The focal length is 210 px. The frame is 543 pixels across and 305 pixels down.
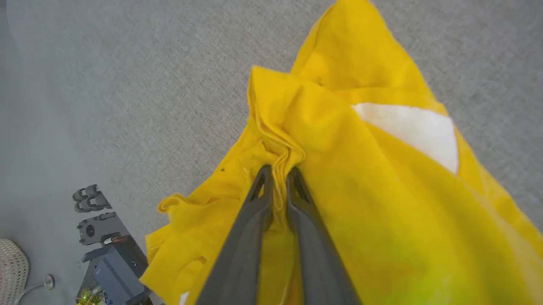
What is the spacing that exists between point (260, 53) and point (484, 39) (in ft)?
0.335

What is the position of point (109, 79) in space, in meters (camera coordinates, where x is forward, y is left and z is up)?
(0.146, 0.116, 0.052)

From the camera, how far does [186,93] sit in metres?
0.129

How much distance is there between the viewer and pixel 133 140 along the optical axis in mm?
142

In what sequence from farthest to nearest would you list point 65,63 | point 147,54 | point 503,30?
point 65,63 → point 147,54 → point 503,30

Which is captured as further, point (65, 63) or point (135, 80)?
point (65, 63)

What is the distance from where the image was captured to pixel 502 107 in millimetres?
86

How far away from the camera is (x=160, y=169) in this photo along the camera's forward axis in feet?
0.447

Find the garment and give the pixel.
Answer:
[339,178]

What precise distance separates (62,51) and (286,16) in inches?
7.18

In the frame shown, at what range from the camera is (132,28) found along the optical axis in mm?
136

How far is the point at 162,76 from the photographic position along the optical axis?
0.133 m

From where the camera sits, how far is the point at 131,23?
136 mm

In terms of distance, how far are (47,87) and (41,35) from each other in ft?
0.152

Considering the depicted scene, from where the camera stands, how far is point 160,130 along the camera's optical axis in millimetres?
134

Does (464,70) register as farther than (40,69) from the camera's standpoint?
No

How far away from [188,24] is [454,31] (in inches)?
5.41

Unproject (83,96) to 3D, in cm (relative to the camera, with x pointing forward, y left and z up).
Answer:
(15.7, 14.5, 4.2)
